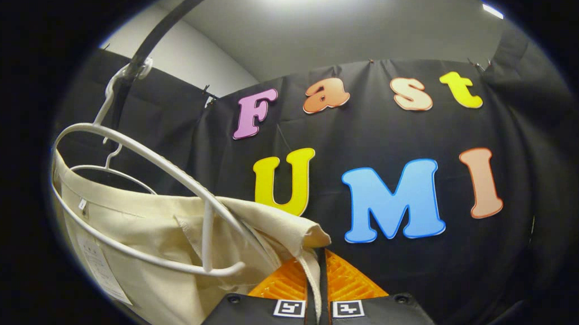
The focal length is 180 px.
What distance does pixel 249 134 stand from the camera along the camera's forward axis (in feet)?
2.933

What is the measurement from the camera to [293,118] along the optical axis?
0.823 m

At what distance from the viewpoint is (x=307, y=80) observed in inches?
35.59

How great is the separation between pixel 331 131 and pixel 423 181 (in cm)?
41.0

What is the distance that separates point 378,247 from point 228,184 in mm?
713

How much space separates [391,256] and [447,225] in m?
0.223

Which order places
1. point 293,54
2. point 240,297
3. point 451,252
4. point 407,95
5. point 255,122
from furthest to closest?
1. point 293,54
2. point 255,122
3. point 407,95
4. point 451,252
5. point 240,297

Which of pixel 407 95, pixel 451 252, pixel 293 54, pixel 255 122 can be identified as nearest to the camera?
pixel 451 252

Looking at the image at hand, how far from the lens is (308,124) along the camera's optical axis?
2.521 feet

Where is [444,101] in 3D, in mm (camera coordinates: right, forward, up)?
(633, 510, 313)

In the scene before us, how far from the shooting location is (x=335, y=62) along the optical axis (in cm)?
203.1

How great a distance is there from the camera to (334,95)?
2.532ft

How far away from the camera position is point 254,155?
833mm

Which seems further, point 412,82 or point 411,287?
point 412,82

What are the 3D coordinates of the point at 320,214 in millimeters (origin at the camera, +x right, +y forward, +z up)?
(104, 599, -207)

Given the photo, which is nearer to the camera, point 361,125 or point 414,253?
point 414,253

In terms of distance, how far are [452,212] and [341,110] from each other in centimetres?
62.6

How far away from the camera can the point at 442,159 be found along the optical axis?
1.494ft

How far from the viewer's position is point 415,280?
0.365 metres

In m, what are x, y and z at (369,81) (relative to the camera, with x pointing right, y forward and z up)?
(0.363, 0.726, 0.454)

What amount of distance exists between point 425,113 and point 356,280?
739mm

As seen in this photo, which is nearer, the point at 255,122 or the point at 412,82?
the point at 412,82

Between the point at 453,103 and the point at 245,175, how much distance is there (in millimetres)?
1006
